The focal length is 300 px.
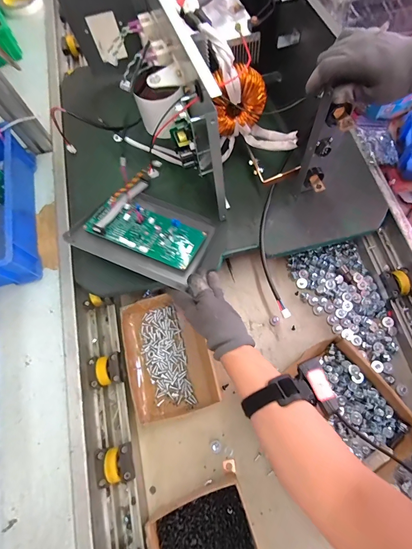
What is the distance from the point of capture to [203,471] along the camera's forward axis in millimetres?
506

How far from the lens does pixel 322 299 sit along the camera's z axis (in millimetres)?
569

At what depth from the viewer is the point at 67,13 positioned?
1.993 feet

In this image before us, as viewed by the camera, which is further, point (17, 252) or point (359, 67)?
point (17, 252)

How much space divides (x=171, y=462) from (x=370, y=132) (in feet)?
2.520

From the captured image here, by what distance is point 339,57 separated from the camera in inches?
12.83

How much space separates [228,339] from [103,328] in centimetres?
29.3

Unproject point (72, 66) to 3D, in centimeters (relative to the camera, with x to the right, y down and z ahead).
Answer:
(-35.7, -57.3, 86.8)

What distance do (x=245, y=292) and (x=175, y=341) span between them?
0.550 ft

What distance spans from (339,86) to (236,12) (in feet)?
0.834

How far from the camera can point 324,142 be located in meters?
0.449

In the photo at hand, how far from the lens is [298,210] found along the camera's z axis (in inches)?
21.96

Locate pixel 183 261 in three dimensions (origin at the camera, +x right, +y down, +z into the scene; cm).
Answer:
(-3.3, -2.2, 51.1)

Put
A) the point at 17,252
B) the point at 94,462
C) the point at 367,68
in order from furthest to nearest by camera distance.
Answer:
the point at 17,252
the point at 94,462
the point at 367,68

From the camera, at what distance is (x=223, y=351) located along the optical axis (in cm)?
40.1

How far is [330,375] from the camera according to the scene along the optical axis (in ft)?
1.690

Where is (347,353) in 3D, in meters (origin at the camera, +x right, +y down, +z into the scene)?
(0.260, 0.145, 0.513)

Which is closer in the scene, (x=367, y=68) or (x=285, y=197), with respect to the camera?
(x=367, y=68)

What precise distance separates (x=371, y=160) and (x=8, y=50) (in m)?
0.888

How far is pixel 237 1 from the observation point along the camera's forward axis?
1.560 feet

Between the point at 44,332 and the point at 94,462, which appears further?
the point at 44,332

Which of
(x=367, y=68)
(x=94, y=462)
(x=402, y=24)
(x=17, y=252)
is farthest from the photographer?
(x=402, y=24)

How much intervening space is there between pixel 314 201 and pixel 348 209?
0.066 metres
